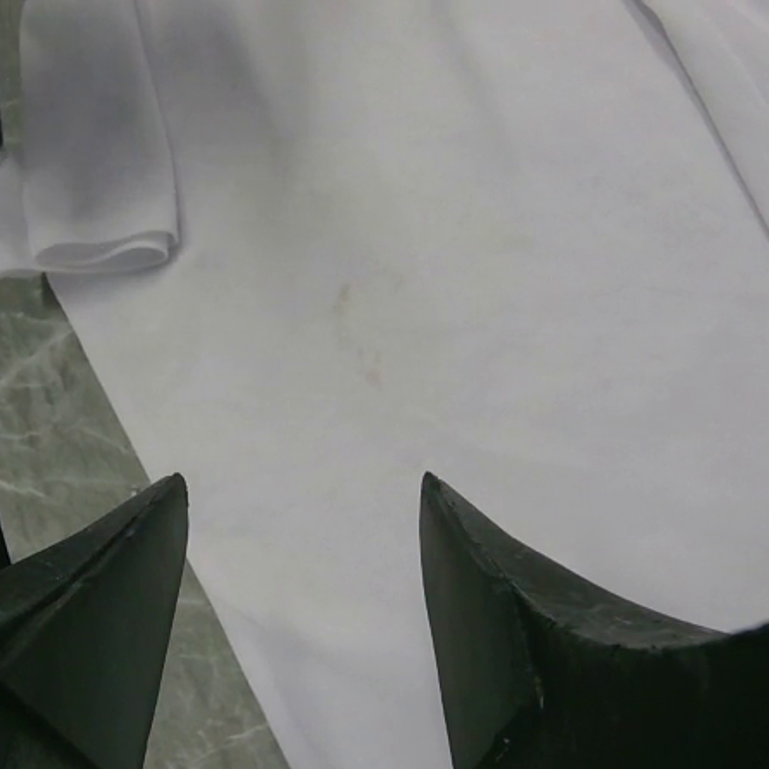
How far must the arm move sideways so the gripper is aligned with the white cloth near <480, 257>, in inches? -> It comes to 2.8in to the right.
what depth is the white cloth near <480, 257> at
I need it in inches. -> The depth is 11.5in.
